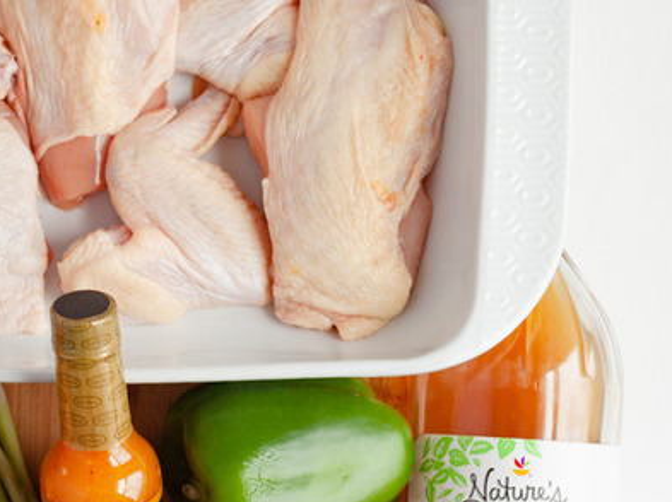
Prompt: From this photo, how wide is the gold bottle cap at (89, 371)?
Response: 0.023 m

Prompt: From the image, estimate how long the gold bottle cap at (89, 371) really is.
Response: 0.057 m

Prompt: Give the depth of the green bell pepper at (281, 475) relative to the camera.
Response: 0.615 m

